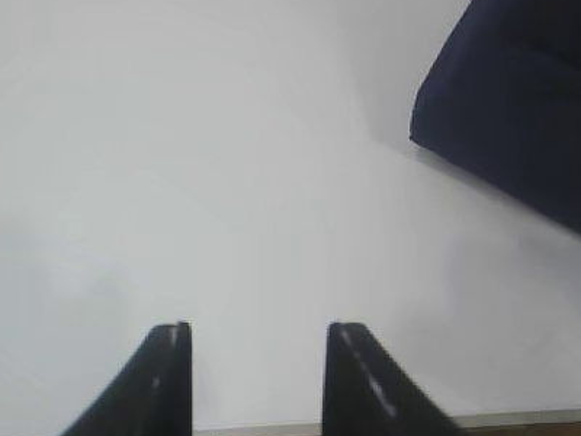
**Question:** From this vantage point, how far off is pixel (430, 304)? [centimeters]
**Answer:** 36.4 cm

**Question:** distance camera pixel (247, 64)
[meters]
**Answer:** 0.464 m

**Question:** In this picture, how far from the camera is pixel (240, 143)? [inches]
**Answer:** 16.7 in

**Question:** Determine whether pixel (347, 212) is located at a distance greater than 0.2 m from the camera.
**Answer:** yes

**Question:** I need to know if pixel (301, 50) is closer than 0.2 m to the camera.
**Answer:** no

